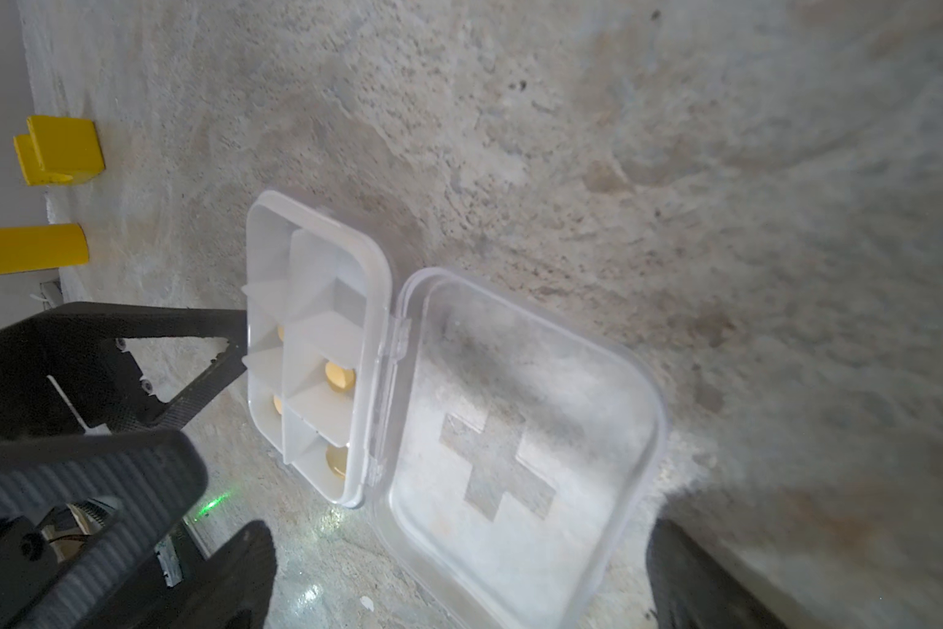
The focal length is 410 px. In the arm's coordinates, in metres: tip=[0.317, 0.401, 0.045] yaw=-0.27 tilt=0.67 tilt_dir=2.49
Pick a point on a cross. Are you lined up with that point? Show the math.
Cross: pixel (498, 468)
Going straight down, the gripper lands at: (517, 472)
Offset right in the image ≈ -0.006 m
Offset up in the image ≈ -0.002 m
Image right, in the arm's axes = (cos(yaw), sin(yaw)) = (cos(-0.27), sin(-0.27)) = (0.964, -0.267)
Image up, in the arm's axes = (-sin(yaw), cos(yaw)) = (0.267, 0.964)
Move = offset right × image right + offset up × image up = -0.006 × (0.964, -0.267) + (-0.002) × (0.267, 0.964) = (-0.006, 0.000) m
Goal = tip + move = (0.317, 0.401) + (-0.006, 0.000) = (0.311, 0.401) m
Length of the move = √((-0.006)² + 0.000²) = 0.006 m
Lined up (within 0.02 m)? 0.006 < 0.02, so yes
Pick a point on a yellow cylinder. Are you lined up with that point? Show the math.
Yellow cylinder: pixel (26, 249)
Going straight down, the gripper lands at: (517, 472)
Offset right in the image ≈ -0.381 m
Offset up in the image ≈ 0.037 m
Image right, in the arm's axes = (cos(yaw), sin(yaw)) = (cos(-0.27), sin(-0.27)) = (0.964, -0.267)
Image up, in the arm's axes = (-sin(yaw), cos(yaw)) = (0.267, 0.964)
Move = offset right × image right + offset up × image up = -0.381 × (0.964, -0.267) + 0.037 × (0.267, 0.964) = (-0.357, 0.137) m
Goal = tip + move = (0.317, 0.401) + (-0.357, 0.137) = (-0.040, 0.538) m
Length of the move = √((-0.357)² + 0.137²) = 0.382 m
Lined up (within 0.02 m)? 0.382 ≥ 0.02, so no
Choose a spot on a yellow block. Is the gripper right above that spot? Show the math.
Yellow block: pixel (61, 151)
Going straight down, the gripper lands at: (517, 472)
Offset right in the image ≈ -0.302 m
Offset up in the image ≈ 0.096 m
Image right, in the arm's axes = (cos(yaw), sin(yaw)) = (cos(-0.27), sin(-0.27)) = (0.964, -0.267)
Image up, in the arm's axes = (-sin(yaw), cos(yaw)) = (0.267, 0.964)
Move = offset right × image right + offset up × image up = -0.302 × (0.964, -0.267) + 0.096 × (0.267, 0.964) = (-0.265, 0.173) m
Goal = tip + move = (0.317, 0.401) + (-0.265, 0.173) = (0.052, 0.574) m
Length of the move = √((-0.265)² + 0.173²) = 0.316 m
Lined up (within 0.02 m)? 0.316 ≥ 0.02, so no
